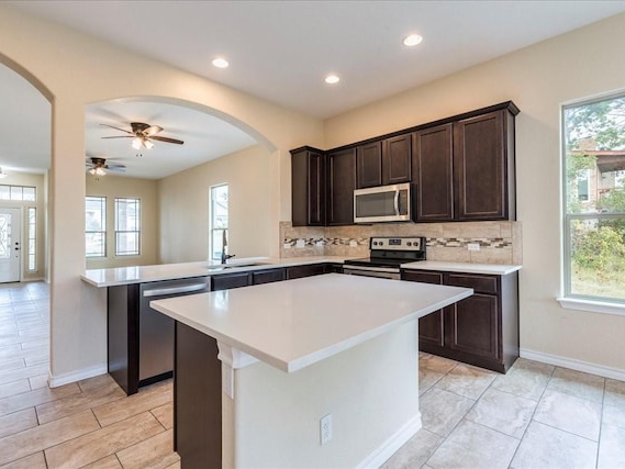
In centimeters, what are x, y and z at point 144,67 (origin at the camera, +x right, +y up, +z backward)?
(-166, 164, -308)

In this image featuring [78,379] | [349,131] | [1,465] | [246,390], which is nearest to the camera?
[246,390]

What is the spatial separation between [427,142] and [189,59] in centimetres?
262

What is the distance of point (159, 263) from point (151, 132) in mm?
5396

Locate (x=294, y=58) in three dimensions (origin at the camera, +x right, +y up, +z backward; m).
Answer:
(-0.18, 1.79, -3.24)

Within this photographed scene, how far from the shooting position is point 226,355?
111 centimetres

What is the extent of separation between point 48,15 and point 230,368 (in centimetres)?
316

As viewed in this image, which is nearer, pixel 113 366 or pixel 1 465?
pixel 1 465

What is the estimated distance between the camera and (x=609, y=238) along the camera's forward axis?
2.79 metres

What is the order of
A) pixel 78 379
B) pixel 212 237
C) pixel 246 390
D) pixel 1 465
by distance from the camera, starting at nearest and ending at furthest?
pixel 246 390
pixel 1 465
pixel 78 379
pixel 212 237

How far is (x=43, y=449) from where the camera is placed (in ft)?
5.85

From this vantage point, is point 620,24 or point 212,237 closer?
point 620,24

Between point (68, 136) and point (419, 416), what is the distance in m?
3.40

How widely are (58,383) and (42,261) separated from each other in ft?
25.0

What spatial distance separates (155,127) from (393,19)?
3.54 metres

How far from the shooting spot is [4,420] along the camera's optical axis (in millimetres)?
2060

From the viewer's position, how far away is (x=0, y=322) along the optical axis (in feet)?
14.0

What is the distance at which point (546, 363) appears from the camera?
118 inches

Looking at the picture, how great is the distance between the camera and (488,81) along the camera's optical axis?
3377 mm

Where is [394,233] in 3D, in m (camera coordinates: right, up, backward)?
(1.06, 0.01, -4.14)

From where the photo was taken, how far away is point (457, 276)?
2.99m

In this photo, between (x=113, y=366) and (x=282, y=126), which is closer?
(x=113, y=366)

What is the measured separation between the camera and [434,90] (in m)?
3.78
